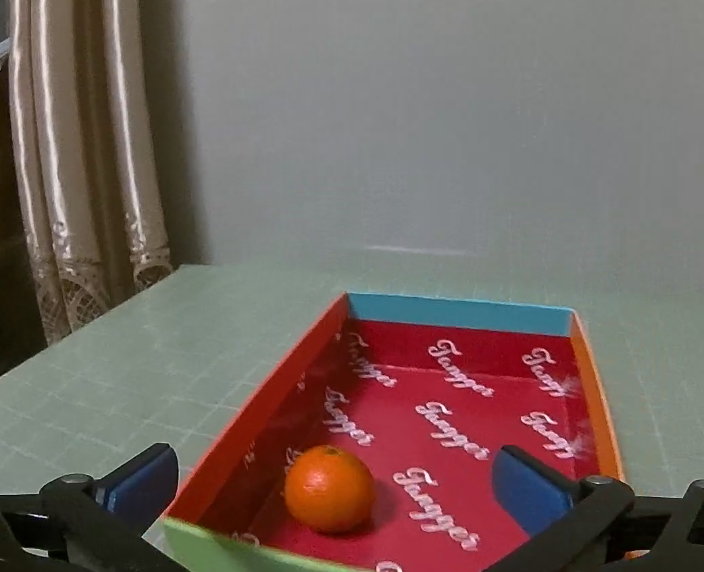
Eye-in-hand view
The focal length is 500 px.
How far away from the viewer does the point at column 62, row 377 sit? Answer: about 37.7 cm
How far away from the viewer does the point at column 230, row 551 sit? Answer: about 15.0 cm
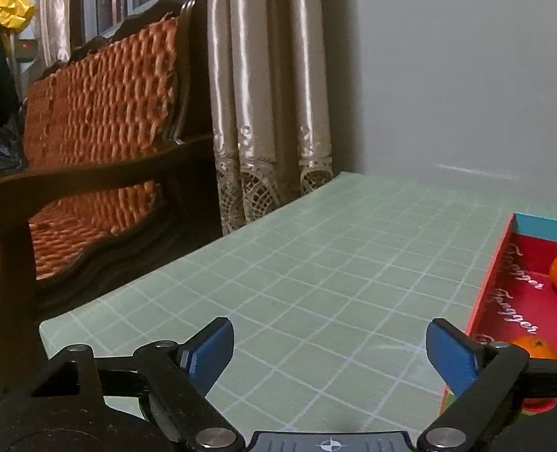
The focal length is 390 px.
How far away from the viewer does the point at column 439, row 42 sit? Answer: about 54.4 cm
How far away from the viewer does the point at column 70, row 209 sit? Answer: about 118.8 cm
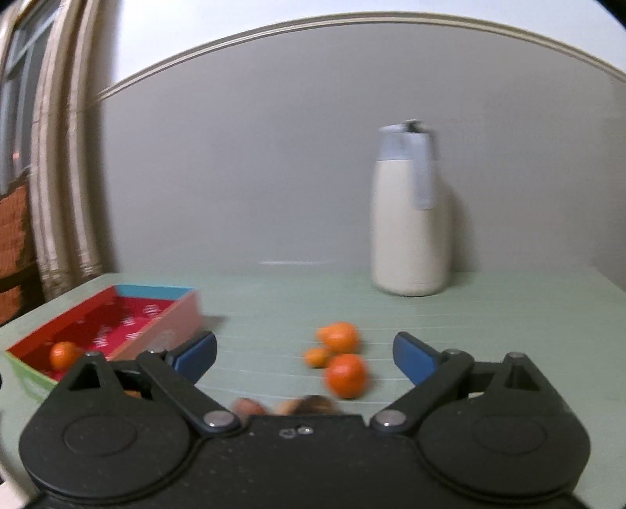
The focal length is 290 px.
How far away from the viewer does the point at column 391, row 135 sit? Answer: about 39.6 cm
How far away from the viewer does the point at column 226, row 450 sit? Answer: about 4.6 cm
